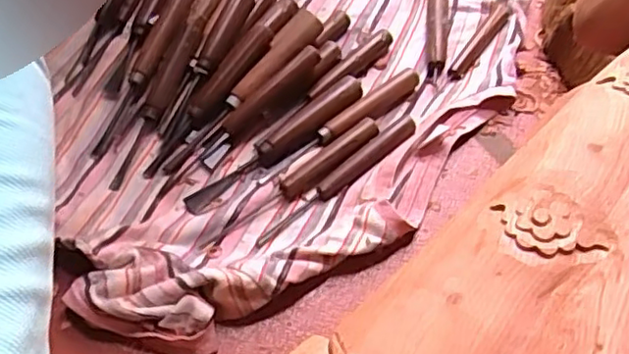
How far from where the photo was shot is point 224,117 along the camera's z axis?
1.914 ft

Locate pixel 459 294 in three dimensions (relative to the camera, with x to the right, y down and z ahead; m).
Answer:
(0.059, 0.048, 0.265)

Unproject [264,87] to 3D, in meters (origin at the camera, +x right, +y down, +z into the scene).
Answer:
(-0.046, -0.081, 0.601)

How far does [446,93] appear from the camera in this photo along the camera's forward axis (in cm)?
63.2

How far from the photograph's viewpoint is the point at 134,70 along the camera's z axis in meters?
0.607

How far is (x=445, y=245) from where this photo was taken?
0.299 meters

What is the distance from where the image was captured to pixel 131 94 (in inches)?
23.75

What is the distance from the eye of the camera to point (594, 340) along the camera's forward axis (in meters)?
0.250

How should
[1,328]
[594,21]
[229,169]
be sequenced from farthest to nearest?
[229,169]
[594,21]
[1,328]

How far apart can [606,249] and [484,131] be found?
1.168ft

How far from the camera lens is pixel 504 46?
2.203 feet

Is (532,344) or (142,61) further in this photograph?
(142,61)

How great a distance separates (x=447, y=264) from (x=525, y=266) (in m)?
0.033

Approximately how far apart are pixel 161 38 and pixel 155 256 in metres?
0.230

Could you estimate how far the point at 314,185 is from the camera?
560 millimetres

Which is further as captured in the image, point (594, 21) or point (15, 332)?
point (594, 21)

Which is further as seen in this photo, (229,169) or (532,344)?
(229,169)

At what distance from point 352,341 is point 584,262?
4.13 inches

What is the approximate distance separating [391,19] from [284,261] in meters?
0.321

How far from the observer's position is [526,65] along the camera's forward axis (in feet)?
2.210

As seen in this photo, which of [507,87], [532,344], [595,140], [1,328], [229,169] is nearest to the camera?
[1,328]

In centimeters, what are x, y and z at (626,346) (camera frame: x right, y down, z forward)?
(12.1, 6.6, 24.9)

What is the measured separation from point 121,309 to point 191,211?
0.105 meters
